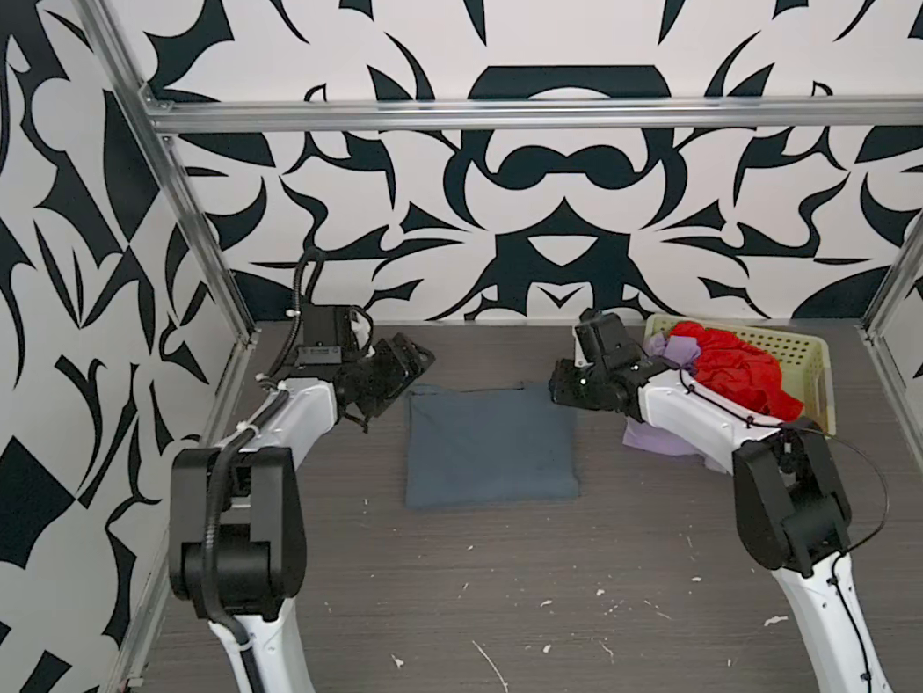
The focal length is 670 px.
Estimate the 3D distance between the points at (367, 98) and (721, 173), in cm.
54.8
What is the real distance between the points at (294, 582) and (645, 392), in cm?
42.5
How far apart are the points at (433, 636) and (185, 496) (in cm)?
44.2
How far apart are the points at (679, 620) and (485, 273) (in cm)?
66.2
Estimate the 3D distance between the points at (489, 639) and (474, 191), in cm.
67.8
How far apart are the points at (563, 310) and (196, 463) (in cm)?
81.6
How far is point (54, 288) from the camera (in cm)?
79.3
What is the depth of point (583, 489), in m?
1.00
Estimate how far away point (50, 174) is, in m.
0.79
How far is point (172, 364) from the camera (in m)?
1.06
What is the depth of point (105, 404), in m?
0.89
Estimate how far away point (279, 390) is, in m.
0.67
